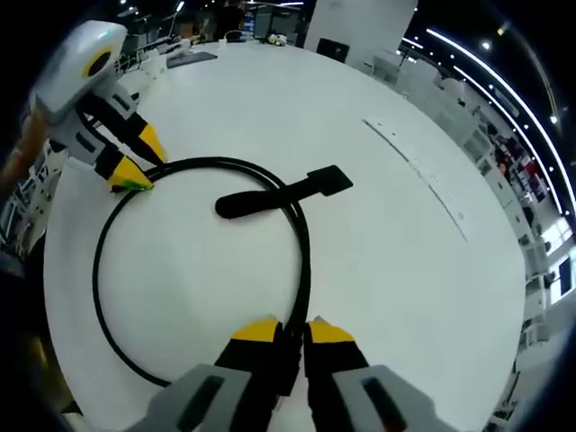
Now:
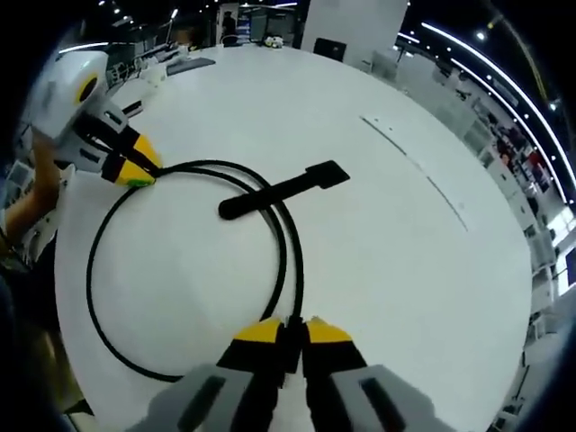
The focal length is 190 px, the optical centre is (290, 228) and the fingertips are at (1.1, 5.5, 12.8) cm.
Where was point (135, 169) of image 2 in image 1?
[132, 169]
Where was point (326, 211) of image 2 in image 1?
[329, 216]
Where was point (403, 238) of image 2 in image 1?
[404, 247]
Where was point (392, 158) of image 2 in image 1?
[395, 165]
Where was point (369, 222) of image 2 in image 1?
[371, 231]
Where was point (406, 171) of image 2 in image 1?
[408, 178]
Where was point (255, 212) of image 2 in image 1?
[255, 217]
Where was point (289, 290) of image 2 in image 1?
[288, 292]
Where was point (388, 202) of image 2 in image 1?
[390, 210]
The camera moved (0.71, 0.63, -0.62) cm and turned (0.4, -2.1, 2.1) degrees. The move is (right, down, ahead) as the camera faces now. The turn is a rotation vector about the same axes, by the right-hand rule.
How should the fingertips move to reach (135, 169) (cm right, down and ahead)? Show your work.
Match in image 1: (132, 169)
Lens distortion: too large to triangulate
Depth by eye ≈ 13.5 cm
Right of the camera ≈ -15.4 cm
Down from the camera ≈ -5.9 cm
Offset = (right, down, depth) - fingertips = (-15.4, -5.9, 13.5) - (1.1, 5.5, 12.8) = (-16.5, -11.4, 0.7) cm
Between the fingers? no
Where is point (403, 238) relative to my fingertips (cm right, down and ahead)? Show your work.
Match in image 1: (404, 247)
Lens distortion: too large to triangulate
Depth by eye ≈ 17.5 cm
Right of the camera ≈ 12.0 cm
Down from the camera ≈ 1.0 cm
Offset = (right, down, depth) - fingertips = (12.0, 1.0, 17.5) - (1.1, 5.5, 12.8) = (10.9, -4.5, 4.7) cm
Between the fingers? no
